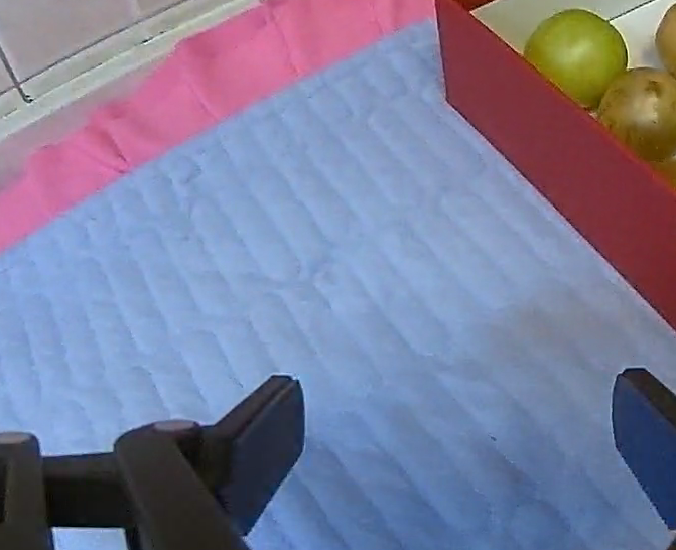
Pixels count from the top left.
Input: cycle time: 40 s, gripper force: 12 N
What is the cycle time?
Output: The cycle time is 40 s.
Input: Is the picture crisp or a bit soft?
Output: A bit soft.
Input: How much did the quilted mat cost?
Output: Can't tell from the photo.
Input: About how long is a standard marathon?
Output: About 42 kilometres.
Input: What's the straight distance from the surface at (197, 165) over to the blue quilted mat at (216, 266)? (Unit: centimetres) Roughly is fine. Spell it out.
Output: Six centimetres
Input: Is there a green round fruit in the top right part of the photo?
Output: Yes, a green round fruit is there.
